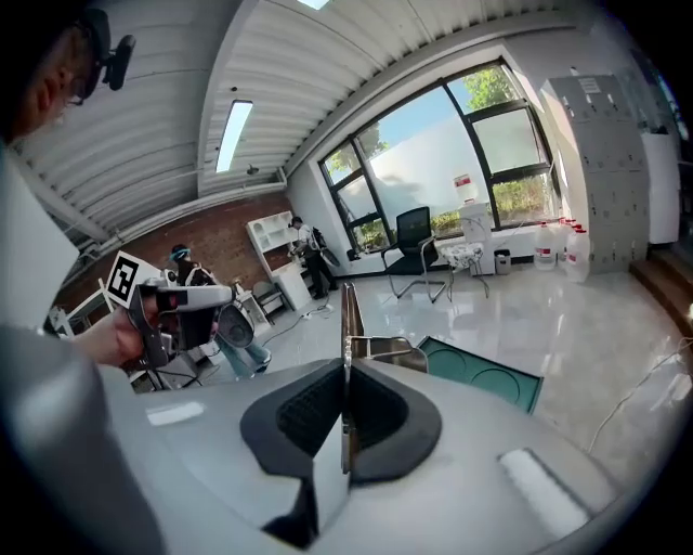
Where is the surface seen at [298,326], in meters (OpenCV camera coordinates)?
(-0.737, 0.742, 2.350)

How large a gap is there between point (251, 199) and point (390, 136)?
9.399 feet

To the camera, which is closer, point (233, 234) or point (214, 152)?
point (214, 152)

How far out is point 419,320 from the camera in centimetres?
148.0

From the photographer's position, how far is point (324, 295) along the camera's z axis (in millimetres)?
3139

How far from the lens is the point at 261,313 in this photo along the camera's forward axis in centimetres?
270.0

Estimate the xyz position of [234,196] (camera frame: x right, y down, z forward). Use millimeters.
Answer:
(-2109, -1515, 2513)

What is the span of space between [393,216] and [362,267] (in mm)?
1109

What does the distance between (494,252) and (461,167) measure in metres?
1.159

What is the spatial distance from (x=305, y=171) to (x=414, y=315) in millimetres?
3172

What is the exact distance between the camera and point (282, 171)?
2974 millimetres

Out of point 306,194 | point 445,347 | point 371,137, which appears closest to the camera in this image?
point 445,347

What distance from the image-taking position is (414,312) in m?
1.617

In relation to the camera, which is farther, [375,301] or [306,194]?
[306,194]

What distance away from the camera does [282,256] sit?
3.366 m

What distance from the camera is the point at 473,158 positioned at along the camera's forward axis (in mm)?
1469

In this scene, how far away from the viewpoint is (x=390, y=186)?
2376mm

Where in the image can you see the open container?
[488,379]
